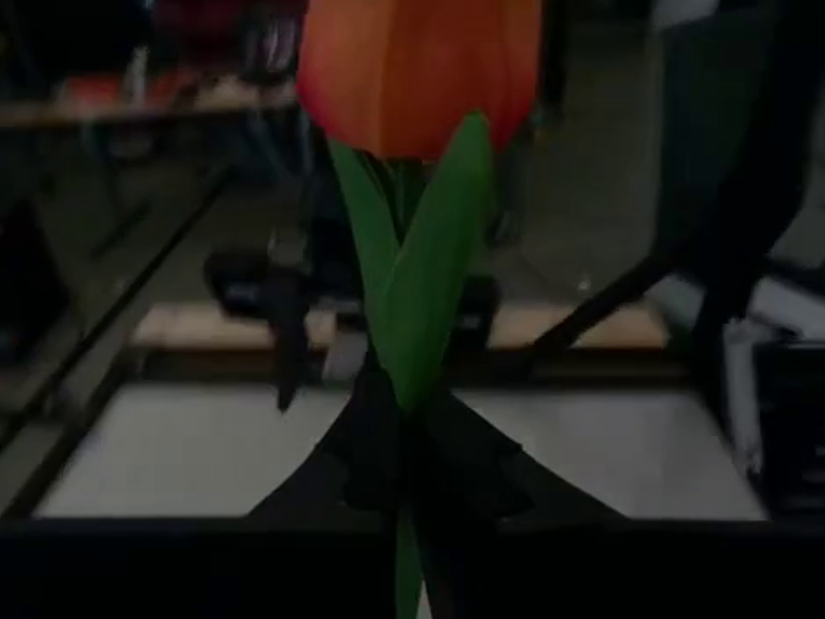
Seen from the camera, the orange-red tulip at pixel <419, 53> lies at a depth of 0.083 m.
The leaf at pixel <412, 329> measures 0.011 m across.
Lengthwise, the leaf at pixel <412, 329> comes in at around 0.044 m.
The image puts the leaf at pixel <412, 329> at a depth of 0.094 m.
